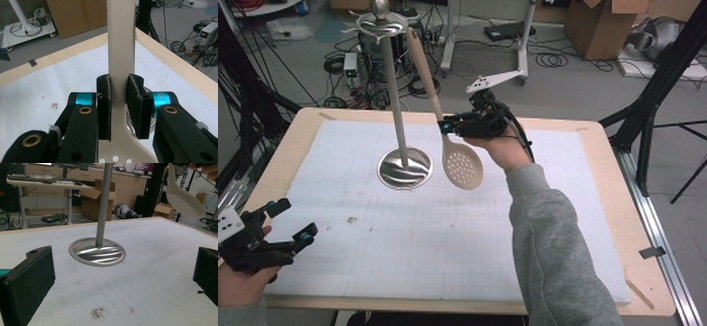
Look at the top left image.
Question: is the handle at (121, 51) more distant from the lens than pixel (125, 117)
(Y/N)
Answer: N

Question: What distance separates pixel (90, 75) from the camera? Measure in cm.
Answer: Estimated at 45.1 cm.

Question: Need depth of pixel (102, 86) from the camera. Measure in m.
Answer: Roughly 0.088 m.

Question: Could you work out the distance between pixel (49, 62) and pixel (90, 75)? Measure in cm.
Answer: That's roughly 19.6 cm.

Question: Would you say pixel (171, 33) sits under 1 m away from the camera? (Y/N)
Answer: N

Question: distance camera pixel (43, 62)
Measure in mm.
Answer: Pixel (43, 62) sits about 545 mm away.

